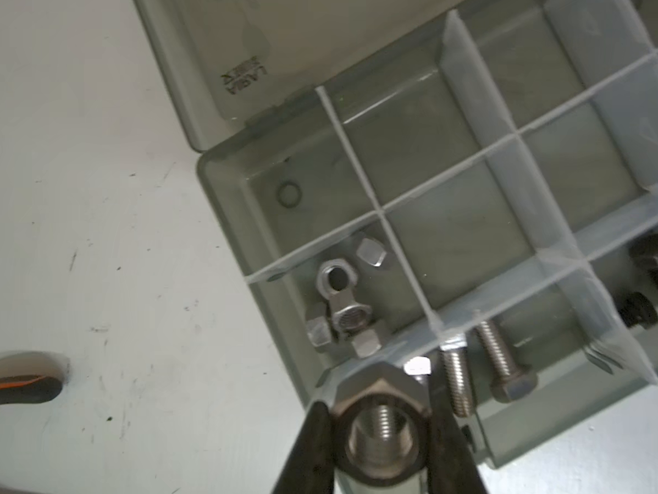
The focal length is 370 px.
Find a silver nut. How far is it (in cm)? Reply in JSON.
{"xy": [319, 331], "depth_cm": 20.3}
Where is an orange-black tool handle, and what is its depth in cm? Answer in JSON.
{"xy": [29, 389], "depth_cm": 21.8}
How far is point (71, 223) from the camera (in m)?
0.240
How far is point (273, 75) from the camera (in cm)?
21.8
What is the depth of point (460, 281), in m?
0.224
